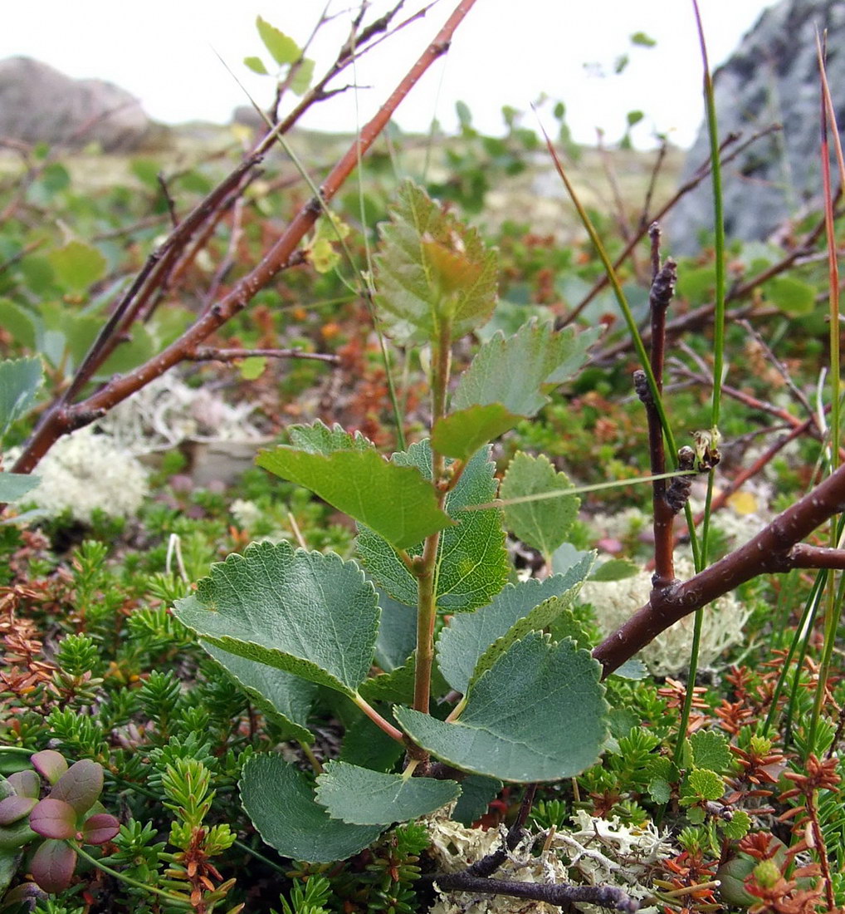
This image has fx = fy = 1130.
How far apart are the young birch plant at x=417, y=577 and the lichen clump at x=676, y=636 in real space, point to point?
12.4 centimetres.
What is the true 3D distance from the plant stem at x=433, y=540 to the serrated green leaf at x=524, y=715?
3.8 centimetres.
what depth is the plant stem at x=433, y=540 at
20.7 centimetres.
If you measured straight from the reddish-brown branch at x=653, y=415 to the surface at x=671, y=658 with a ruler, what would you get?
12.0 centimetres.
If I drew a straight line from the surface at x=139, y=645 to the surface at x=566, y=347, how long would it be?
15.2 centimetres.
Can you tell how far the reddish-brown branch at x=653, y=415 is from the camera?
21.4 centimetres.
